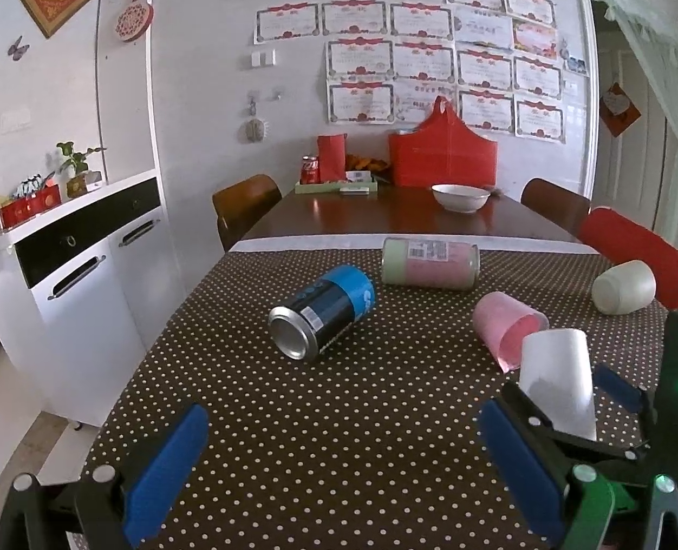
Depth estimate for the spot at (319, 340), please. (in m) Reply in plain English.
The camera sees the spot at (319, 340) at a depth of 0.312 m.
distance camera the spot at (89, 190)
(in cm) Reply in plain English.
Measured from the camera, the spot at (89, 190) is 97.9 cm away.
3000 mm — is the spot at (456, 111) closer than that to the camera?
yes
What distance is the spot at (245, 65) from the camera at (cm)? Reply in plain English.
The z-distance from the camera to the spot at (245, 65) is 122.9 cm.
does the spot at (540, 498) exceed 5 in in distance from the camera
no
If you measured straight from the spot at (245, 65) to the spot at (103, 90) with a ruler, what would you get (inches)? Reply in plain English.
The vector from the spot at (245, 65) to the spot at (103, 90) has a length of 32.7 in.
